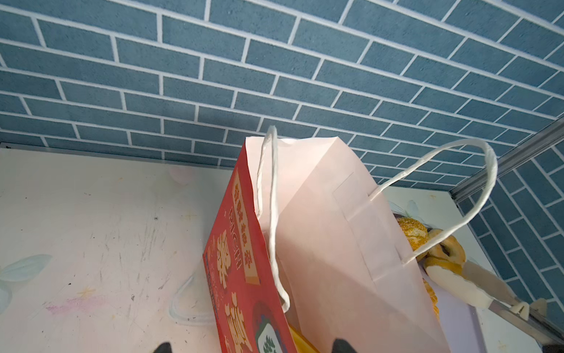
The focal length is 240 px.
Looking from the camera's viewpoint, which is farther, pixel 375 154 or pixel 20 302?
pixel 375 154

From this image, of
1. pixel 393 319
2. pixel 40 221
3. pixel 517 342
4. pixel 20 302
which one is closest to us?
pixel 393 319

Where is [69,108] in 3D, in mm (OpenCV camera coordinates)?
(-363, -108, 390)

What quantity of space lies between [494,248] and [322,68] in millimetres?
739

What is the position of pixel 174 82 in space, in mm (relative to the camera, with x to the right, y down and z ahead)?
(-179, -141, 401)

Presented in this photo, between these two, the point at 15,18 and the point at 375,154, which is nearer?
the point at 15,18

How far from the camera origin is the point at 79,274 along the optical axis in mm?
330

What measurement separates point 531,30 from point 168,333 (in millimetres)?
730

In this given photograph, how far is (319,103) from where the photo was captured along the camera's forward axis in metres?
0.50

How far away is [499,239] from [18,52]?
113.1 centimetres

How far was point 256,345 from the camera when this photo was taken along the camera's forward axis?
0.18 meters

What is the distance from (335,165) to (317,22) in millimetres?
222

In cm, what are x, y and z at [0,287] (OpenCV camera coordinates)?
(-39.9, 14.4, 28.3)

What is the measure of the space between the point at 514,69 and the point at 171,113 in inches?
25.01

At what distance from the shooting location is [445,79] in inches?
20.59

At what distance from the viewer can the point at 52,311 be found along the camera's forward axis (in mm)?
291

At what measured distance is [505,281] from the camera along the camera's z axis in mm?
743

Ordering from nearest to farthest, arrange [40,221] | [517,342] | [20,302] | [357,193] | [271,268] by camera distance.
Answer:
[271,268] → [357,193] → [20,302] → [40,221] → [517,342]

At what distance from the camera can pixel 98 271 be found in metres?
0.34

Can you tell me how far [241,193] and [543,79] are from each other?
2.242 ft

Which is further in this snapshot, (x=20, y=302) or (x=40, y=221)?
(x=40, y=221)

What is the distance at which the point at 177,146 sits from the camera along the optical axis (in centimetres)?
49.8

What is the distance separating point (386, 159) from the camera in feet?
2.23
